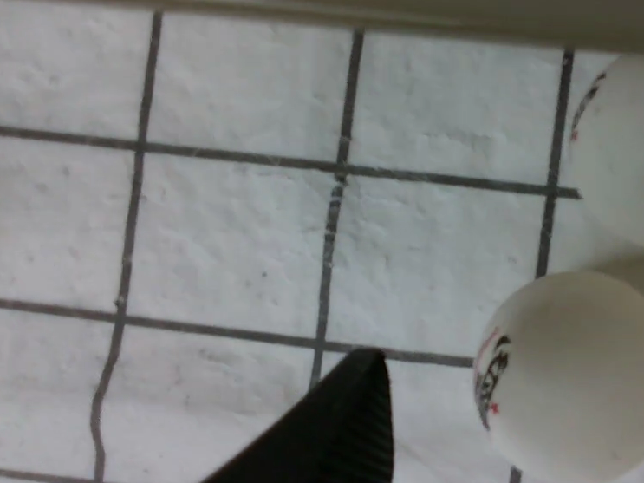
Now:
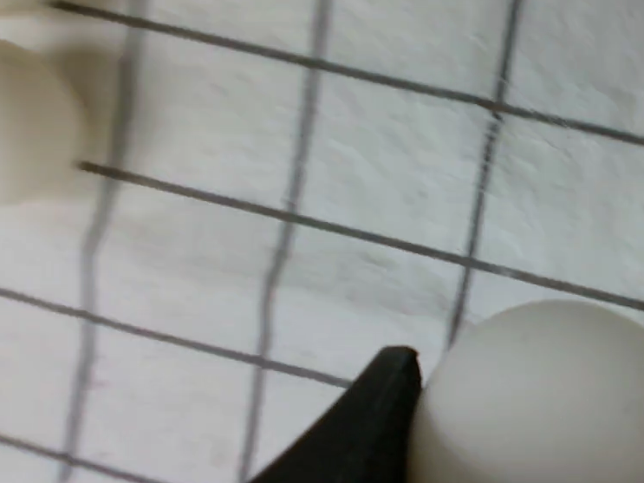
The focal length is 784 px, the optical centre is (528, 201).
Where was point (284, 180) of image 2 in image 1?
[113, 279]
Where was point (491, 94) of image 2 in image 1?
[333, 155]
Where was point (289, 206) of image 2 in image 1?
[119, 307]
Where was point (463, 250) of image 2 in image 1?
[312, 331]
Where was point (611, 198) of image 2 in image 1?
[474, 252]
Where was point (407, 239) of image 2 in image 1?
[257, 326]
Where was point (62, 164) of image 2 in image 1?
out of view
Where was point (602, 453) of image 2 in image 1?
out of view
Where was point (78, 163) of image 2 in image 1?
out of view
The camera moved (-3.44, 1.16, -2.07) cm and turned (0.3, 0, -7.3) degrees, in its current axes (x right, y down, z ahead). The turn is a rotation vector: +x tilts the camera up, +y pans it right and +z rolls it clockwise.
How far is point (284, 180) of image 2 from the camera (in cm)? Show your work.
Same point in image 1: (113, 279)
Lens distortion: small
Corrected for the turn = (113, 279) rotated by (-0.3, 0, 7.3) degrees = (106, 230)
Parallax in x = 106 − 284 = -178 px
Pixels from centre = 106 − 528 = -422 px
Depth = (focal length × move right − pixels from centre × move ahead) / parallax = (784 × (-3.44) − (-422) × (-2.07)) / (-178) = (-2696.96 − 873.54) / (-178) = -3570.5 / (-178) = 20.1 cm
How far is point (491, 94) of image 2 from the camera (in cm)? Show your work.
Same point in image 1: (333, 155)
Lens distortion: small
Corrected for the turn = (333, 155) rotated by (-0.3, 0, 7.3) degrees = (340, 135)
Parallax in x = 340 − 491 = -151 px
Pixels from centre = 340 − 528 = -188 px
Depth = (focal length × move right − pixels from centre × move ahead) / parallax = (784 × (-3.44) − (-188) × (-2.07)) / (-151) = (-2696.96 − 389.16) / (-151) = -3086.12 / (-151) = 20.4 cm
